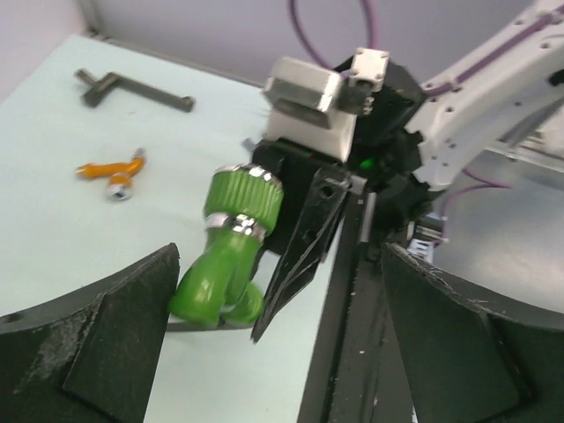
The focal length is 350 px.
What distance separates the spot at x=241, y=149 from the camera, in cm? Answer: 69
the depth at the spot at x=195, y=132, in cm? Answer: 69
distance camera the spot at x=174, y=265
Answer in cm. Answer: 15
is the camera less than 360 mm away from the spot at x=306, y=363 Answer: no
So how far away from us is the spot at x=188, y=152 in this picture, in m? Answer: 0.66
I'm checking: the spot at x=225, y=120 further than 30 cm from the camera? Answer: yes
